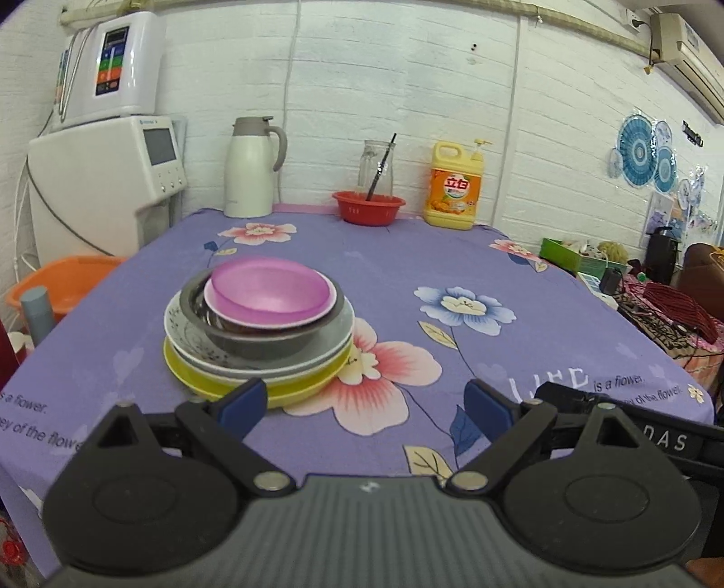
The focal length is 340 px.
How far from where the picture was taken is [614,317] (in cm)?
47.8

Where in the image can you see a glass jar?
[375,168]

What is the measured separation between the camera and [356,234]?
71.2cm

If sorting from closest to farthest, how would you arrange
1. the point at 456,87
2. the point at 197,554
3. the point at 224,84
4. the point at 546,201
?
the point at 197,554 → the point at 224,84 → the point at 456,87 → the point at 546,201

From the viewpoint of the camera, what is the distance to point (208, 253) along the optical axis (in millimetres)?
523

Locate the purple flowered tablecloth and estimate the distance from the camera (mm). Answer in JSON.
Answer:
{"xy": [407, 253], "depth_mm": 628}

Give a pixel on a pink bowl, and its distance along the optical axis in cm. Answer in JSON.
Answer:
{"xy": [270, 294], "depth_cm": 30.0}

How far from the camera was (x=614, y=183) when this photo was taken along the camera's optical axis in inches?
40.25

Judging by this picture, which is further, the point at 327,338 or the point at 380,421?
the point at 327,338

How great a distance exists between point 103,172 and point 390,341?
2.476 ft

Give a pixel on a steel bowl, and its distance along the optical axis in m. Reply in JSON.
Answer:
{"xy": [253, 339], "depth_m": 0.222}

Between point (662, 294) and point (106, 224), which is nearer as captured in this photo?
point (106, 224)

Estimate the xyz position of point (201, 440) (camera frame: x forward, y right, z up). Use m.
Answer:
(0.070, -0.042, -0.034)

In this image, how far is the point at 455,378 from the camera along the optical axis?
308 millimetres

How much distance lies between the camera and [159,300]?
1.200 feet

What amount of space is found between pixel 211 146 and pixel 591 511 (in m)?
1.013

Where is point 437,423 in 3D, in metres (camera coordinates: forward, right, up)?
(0.251, 0.050, -0.096)

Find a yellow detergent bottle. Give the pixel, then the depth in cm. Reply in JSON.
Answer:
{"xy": [454, 186], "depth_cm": 84.5}

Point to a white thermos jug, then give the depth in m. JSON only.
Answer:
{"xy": [248, 170], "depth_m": 0.726}

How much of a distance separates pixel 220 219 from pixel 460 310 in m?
0.601

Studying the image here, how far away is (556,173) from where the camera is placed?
977mm

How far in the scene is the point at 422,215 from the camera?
37.98 inches

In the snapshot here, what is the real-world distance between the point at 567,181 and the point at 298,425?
1.174 metres
